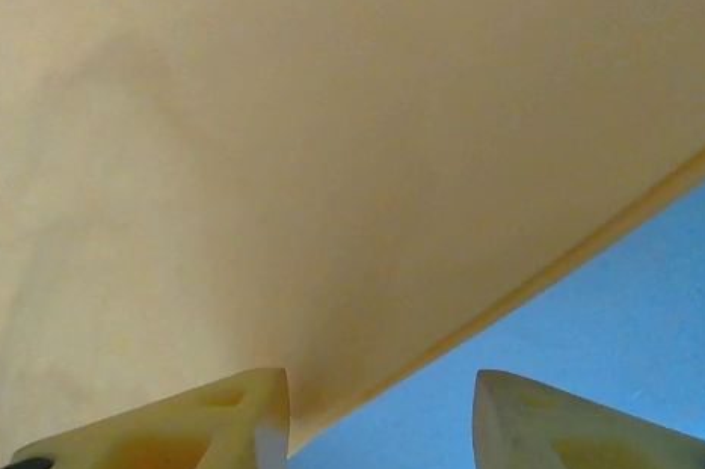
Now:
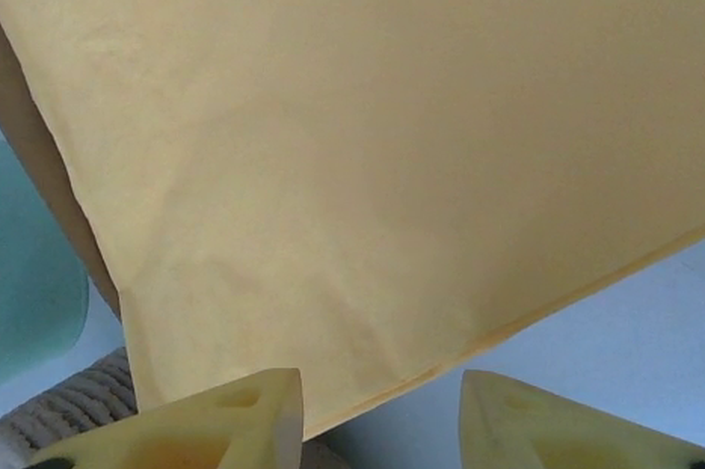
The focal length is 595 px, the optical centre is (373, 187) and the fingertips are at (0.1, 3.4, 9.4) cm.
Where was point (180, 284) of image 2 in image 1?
[25, 395]
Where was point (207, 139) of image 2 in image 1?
[44, 248]
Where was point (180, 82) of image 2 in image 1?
[15, 192]
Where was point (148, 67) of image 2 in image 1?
out of view
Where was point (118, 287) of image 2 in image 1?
out of view
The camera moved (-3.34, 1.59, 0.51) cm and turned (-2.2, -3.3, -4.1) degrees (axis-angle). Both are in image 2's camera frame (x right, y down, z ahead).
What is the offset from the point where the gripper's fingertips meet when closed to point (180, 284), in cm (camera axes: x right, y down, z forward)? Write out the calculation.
Match in image 1: (25, 395)
Lens distortion: small
Corrected for the turn = (25, 395) rotated by (2.2, 3.3, 4.1) degrees = (61, 341)
Disparity in x = 61 − 180 = -119 px
Pixels from centre = 61 − 373 = -312 px
Depth = (focal length × move right − pixels from centre × move ahead) / disparity = (595 × (-3.34) − (-312) × 0.51) / (-119) = (-1987.3 − (-159.12)) / (-119) = -1828.18 / (-119) = 15.4 cm
Right of the camera = (x − centre x) × depth / focal length = (180 − 373) × 15.4 / 595 = -5.0 cm
Down from the camera = (y − centre y) × depth / focal length = (284 − 187) × 15.4 / 595 = 2.5 cm
Offset = (right, down, depth) − fingertips = (-5.0, 2.5, 15.4) − (0.1, 3.4, 9.4) = (-5.1, -0.9, 6.0) cm
Between the fingers? no
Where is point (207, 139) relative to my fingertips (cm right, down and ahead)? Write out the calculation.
Match in image 1: (44, 248)
Lens distortion: small
Corrected for the turn = (44, 248) rotated by (2.2, 3.3, 4.1) degrees = (86, 202)
Disparity in x = 86 − 207 = -121 px
Pixels from centre = 86 − 373 = -287 px
Depth = (focal length × move right − pixels from centre × move ahead) / disparity = (595 × (-3.34) − (-287) × 0.51) / (-121) = (-1987.3 − (-146.37)) / (-121) = -1840.93 / (-121) = 15.2 cm
Right of the camera = (x − centre x) × depth / focal length = (207 − 373) × 15.2 / 595 = -4.2 cm
Down from the camera = (y − centre y) × depth / focal length = (139 − 187) × 15.2 / 595 = -1.2 cm
Offset = (right, down, depth) − fingertips = (-4.2, -1.2, 15.2) − (0.1, 3.4, 9.4) = (-4.3, -4.6, 5.8) cm
Between the fingers? no
